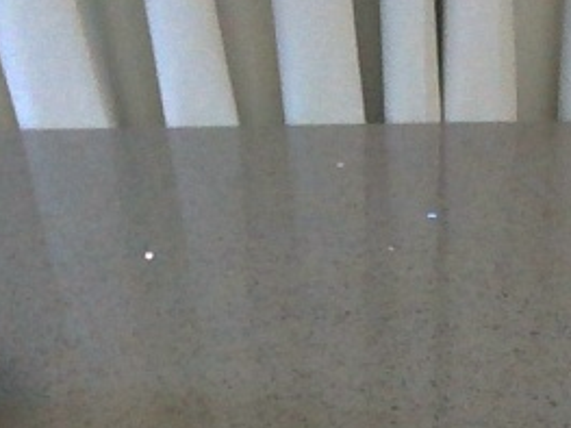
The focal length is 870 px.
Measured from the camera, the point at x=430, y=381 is 39 cm away.
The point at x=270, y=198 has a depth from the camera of 61 cm.
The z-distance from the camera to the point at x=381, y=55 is 72 cm.
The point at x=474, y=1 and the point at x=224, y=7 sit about 20 cm from each other.
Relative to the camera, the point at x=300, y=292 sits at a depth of 48 cm.
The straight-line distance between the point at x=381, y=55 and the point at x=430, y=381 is 39 cm.
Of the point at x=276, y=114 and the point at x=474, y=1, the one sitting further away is the point at x=276, y=114.
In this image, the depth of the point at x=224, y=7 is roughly 73 cm.
